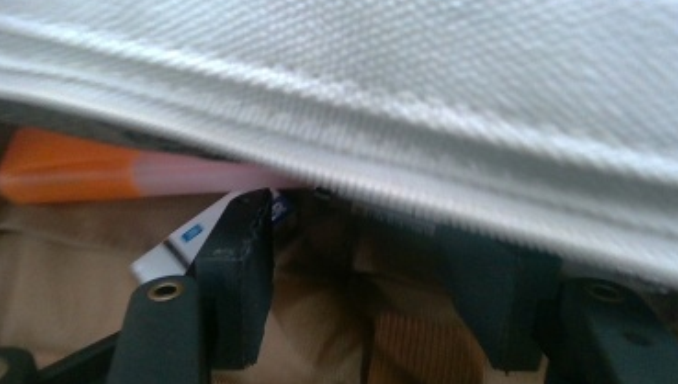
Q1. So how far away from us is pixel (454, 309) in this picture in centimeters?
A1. 9.3

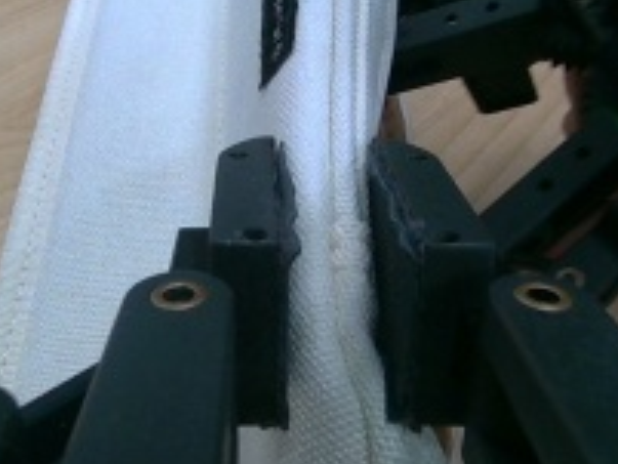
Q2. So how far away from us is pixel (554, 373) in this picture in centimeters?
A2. 6.5

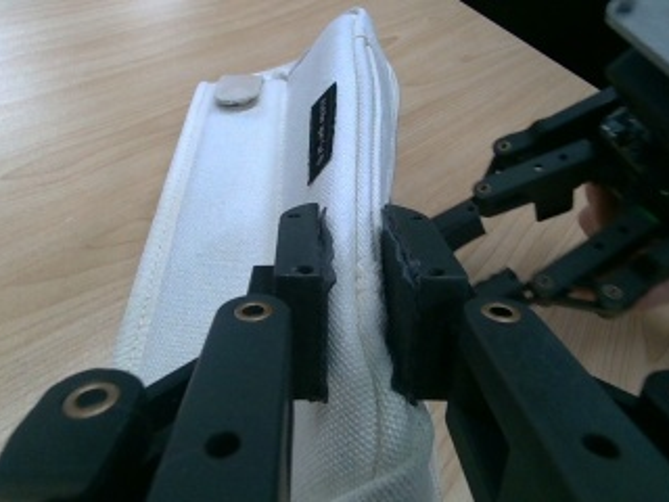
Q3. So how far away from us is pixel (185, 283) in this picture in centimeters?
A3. 18.9

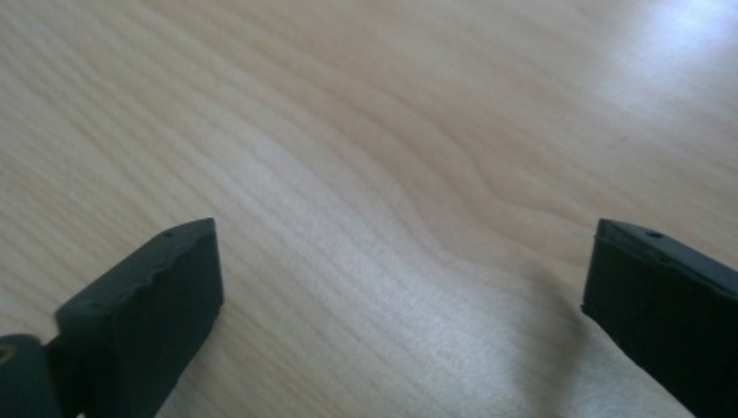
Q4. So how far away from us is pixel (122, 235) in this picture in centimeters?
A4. 10.7

